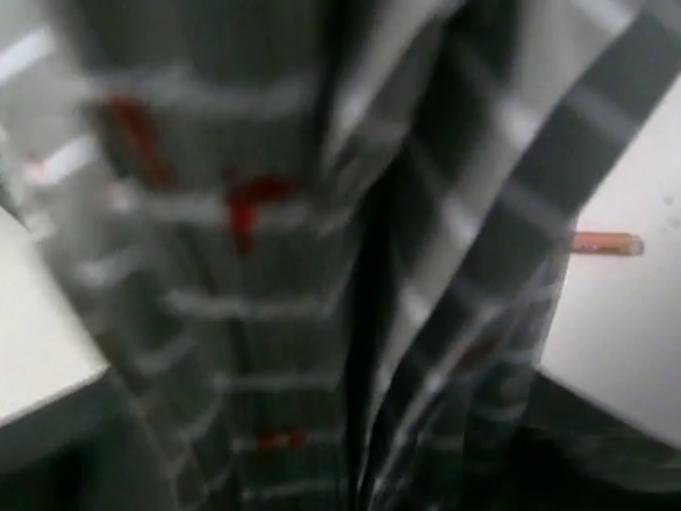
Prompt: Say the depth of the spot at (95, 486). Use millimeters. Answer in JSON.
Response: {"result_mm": 85}

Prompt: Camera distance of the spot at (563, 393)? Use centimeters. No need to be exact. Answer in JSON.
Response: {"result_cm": 10}

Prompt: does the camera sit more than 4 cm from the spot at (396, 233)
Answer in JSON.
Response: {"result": true}

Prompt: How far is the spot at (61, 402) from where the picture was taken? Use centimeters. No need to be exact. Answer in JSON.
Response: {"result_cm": 10}

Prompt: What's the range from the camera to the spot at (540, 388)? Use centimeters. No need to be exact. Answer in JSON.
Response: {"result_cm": 10}

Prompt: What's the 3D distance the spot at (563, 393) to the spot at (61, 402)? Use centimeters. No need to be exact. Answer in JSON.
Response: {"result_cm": 7}

